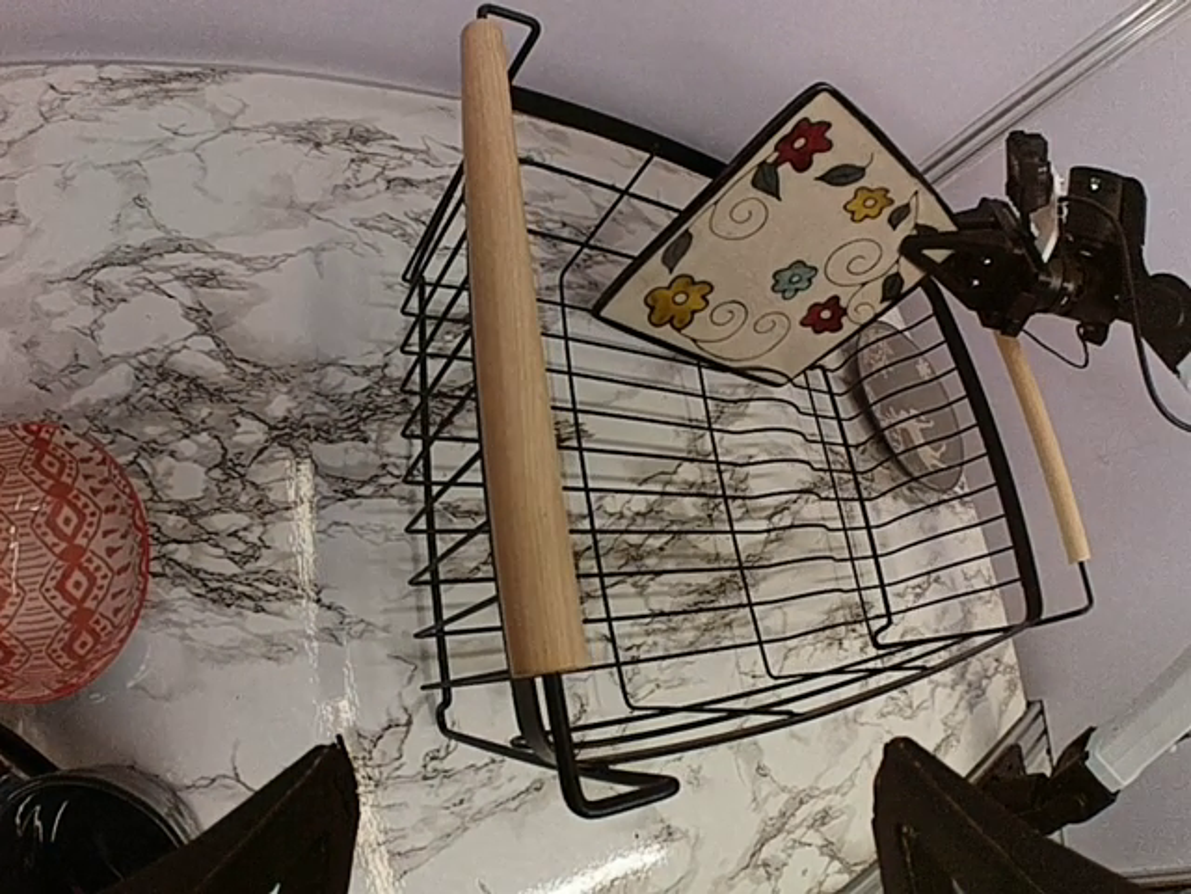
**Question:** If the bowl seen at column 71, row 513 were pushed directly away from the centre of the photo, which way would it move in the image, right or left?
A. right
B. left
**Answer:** B.

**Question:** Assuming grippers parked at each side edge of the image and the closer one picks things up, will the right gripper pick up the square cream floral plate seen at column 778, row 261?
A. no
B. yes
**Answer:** B.

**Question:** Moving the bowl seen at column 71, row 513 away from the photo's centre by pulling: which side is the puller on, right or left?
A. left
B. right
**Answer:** A.

